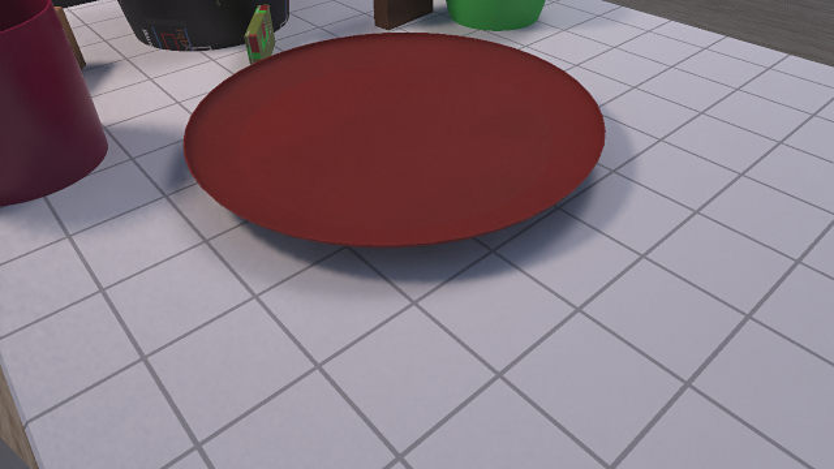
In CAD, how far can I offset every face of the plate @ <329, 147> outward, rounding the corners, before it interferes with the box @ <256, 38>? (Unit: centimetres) 1.1 cm.
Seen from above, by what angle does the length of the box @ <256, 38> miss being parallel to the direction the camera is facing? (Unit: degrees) 3 degrees.
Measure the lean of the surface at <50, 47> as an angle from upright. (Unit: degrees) 0 degrees.
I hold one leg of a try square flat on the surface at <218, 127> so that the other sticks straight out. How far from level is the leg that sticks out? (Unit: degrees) 68 degrees.
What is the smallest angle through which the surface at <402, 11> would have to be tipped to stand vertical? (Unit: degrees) 0 degrees.
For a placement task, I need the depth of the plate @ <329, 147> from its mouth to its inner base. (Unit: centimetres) 1.5 cm.
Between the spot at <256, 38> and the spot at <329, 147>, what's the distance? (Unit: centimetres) 13.1 cm.
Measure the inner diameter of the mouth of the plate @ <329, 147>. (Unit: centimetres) 25.3 cm.
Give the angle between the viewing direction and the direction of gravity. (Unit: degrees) 49 degrees.
